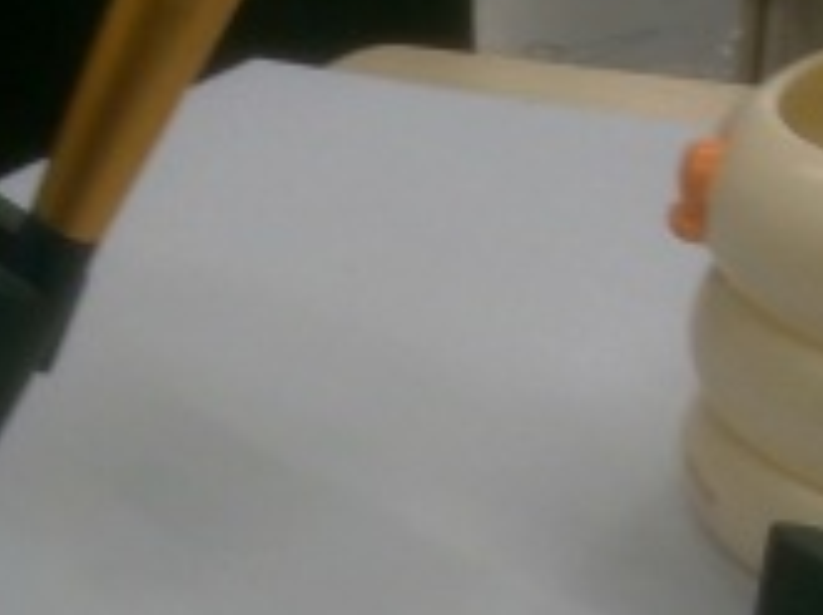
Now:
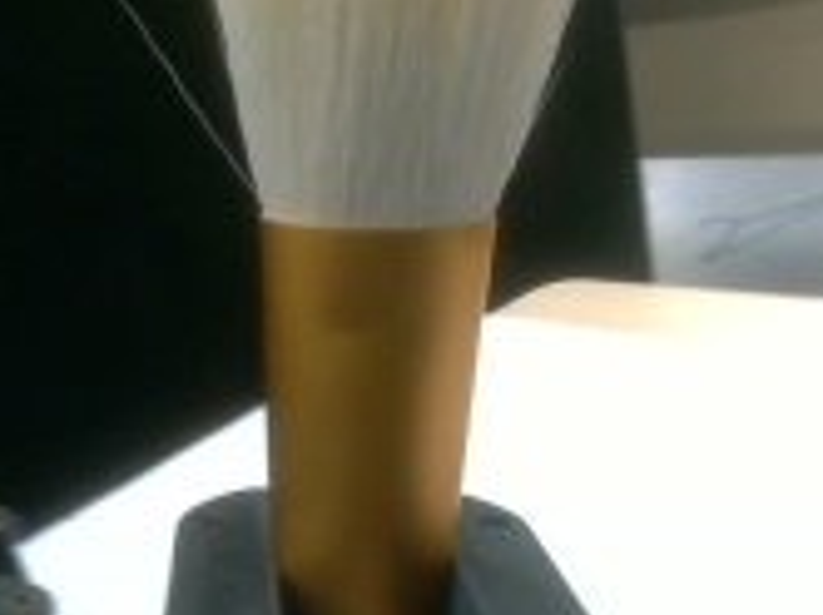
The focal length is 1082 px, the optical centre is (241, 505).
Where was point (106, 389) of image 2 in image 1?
out of view
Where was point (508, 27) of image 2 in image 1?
out of view
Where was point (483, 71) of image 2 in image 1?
out of view
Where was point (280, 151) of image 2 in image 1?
out of view
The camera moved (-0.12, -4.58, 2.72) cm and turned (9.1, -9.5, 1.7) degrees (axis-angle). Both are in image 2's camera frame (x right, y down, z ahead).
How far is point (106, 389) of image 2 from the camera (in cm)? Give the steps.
Same point in image 1: out of view, so can't triangulate
Depth ≈ 122.0 cm
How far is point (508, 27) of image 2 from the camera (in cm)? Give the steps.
Same point in image 1: out of view, so can't triangulate
Depth ≈ 6.9 cm
